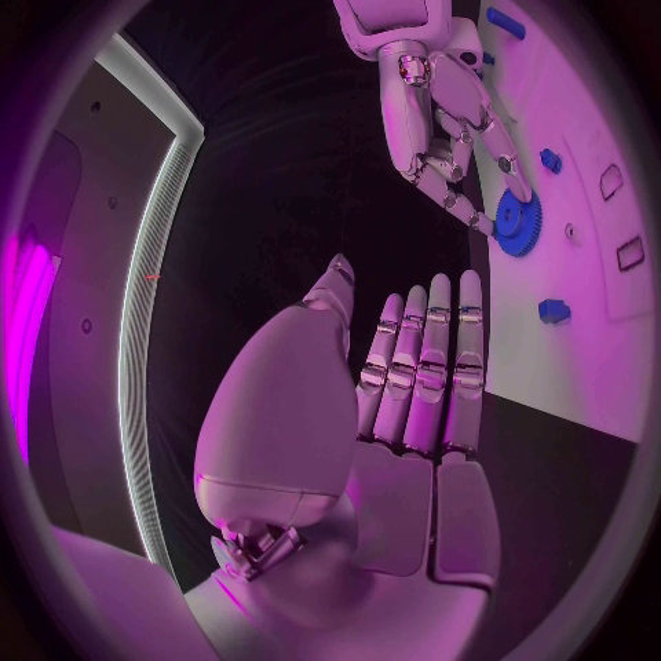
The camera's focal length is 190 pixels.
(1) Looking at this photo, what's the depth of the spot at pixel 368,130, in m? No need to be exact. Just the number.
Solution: 0.63
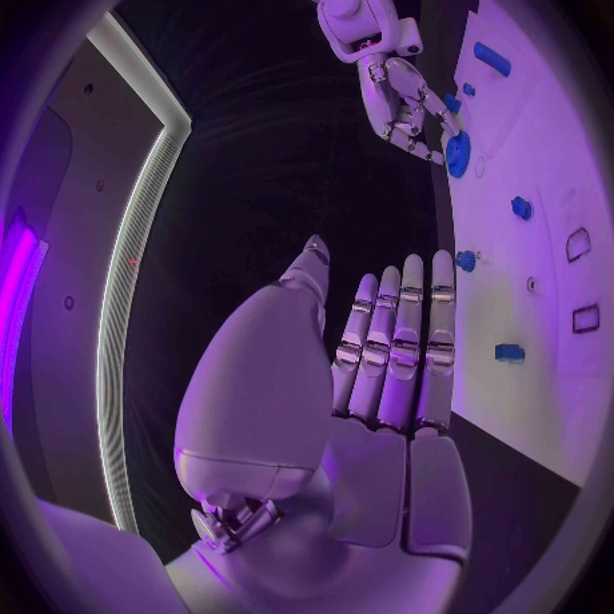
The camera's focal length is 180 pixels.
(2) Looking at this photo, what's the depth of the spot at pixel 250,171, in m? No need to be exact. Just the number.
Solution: 0.80
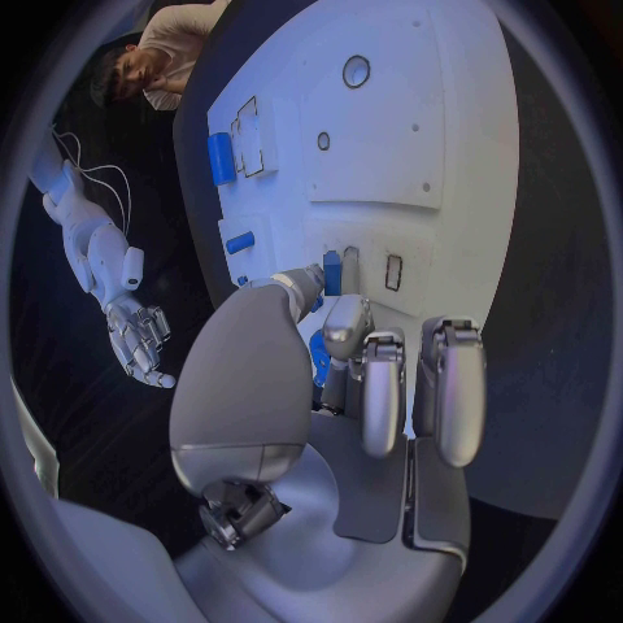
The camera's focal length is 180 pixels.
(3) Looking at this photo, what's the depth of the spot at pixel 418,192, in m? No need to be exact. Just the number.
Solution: 0.09
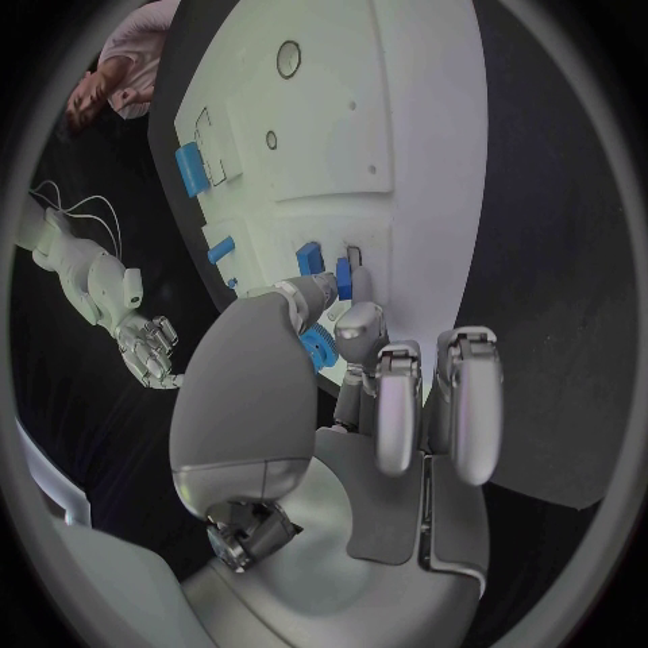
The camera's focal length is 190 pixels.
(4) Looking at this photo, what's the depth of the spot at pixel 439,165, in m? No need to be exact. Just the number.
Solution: 0.08
